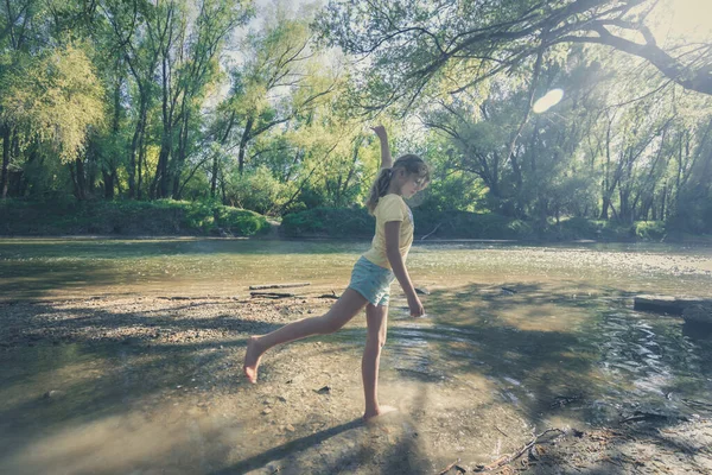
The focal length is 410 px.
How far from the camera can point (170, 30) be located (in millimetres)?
29016

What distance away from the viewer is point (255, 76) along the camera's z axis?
31516 mm

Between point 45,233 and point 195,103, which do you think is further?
point 195,103

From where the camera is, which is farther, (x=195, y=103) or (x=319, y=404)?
(x=195, y=103)

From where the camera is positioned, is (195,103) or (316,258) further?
(195,103)

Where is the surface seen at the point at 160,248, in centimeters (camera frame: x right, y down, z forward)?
(-849, 49, 1769)

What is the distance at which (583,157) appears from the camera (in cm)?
3853

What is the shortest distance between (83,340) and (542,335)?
18.5 feet

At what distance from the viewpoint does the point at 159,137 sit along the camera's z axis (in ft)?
105

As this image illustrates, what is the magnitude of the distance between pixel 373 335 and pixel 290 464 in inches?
40.2

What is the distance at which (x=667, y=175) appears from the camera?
150 feet

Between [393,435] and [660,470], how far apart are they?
158 cm

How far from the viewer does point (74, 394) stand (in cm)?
315

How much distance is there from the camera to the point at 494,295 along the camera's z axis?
8.56 metres

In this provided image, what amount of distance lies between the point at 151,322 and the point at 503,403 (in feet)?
15.2

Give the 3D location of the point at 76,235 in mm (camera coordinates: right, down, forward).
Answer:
(-16669, -106, 24250)

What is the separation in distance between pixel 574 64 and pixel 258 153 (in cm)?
2576

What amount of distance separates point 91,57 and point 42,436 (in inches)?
1171

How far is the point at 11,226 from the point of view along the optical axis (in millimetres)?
23656

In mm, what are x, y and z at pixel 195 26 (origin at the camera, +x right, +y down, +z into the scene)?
(-11680, -15300, 29531)

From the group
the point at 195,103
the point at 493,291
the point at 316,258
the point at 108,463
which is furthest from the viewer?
the point at 195,103

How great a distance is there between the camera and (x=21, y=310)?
6.20 metres

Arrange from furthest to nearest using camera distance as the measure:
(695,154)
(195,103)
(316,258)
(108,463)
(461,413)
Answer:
(695,154) → (195,103) → (316,258) → (461,413) → (108,463)
